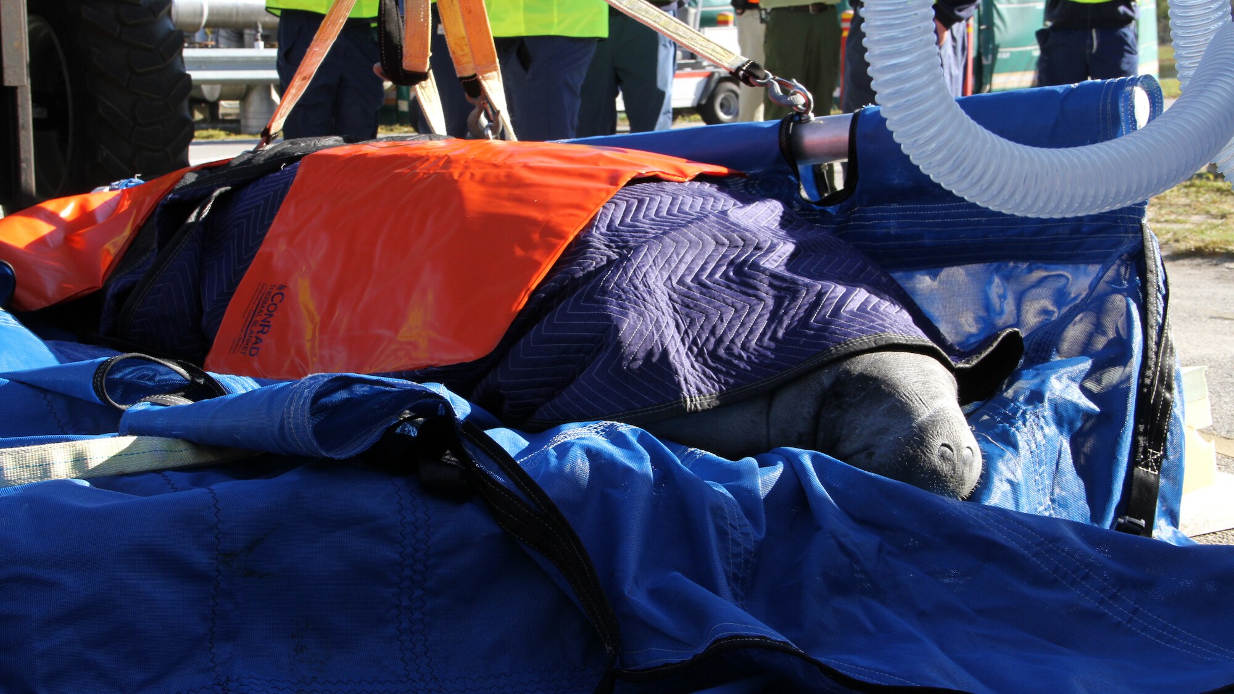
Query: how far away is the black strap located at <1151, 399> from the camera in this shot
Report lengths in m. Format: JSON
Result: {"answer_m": 2.37}
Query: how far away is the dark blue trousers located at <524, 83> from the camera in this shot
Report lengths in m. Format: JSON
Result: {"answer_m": 4.55}
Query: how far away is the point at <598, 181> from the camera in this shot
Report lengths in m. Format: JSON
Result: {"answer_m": 2.54}
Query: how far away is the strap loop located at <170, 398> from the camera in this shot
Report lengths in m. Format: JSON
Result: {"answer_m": 2.27}
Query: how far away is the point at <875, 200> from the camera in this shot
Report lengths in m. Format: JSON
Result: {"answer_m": 2.78}
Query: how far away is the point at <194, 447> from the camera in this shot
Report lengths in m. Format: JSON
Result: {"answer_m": 2.12}
